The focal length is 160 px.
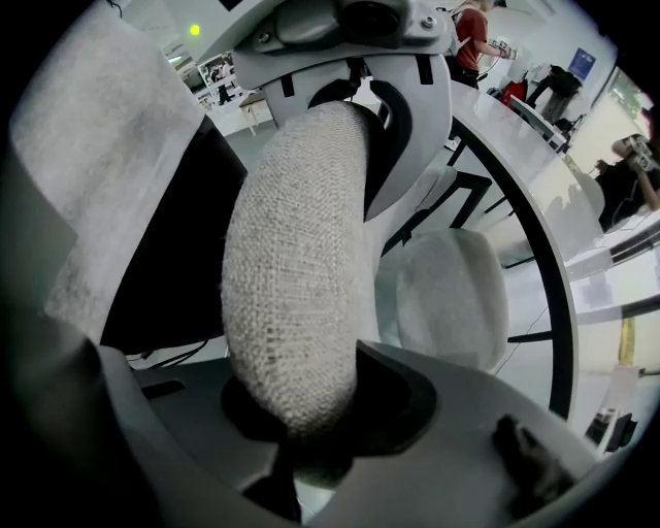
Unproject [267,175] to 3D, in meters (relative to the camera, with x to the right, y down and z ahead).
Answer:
(-0.034, -0.047, 0.072)

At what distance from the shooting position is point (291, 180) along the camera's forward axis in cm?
7.3

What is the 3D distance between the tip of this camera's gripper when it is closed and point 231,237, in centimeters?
8.8

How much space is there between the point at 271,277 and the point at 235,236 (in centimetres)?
2.9

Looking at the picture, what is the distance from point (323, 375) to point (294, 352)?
2.0 cm

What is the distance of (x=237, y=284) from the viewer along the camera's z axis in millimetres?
68

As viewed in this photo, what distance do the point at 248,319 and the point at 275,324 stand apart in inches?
0.56

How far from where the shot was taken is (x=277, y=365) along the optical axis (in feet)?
0.213

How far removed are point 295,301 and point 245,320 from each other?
2.6 centimetres

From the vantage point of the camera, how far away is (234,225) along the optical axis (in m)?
0.070

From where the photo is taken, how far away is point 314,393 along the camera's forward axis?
0.068 metres

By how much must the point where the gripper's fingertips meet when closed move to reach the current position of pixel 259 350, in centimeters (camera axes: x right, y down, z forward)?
(-2.8, -1.2, -4.2)

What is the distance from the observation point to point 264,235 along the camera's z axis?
68 mm

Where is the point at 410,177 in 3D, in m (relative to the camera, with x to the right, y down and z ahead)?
(0.050, -0.056, 0.087)

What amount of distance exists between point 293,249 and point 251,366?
0.202 ft

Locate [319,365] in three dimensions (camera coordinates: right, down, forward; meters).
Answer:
(-0.007, 0.050, 0.069)

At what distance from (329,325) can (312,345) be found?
1.3 centimetres

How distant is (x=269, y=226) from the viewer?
0.223ft

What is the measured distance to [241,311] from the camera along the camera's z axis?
67mm

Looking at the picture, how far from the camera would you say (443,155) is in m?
1.204
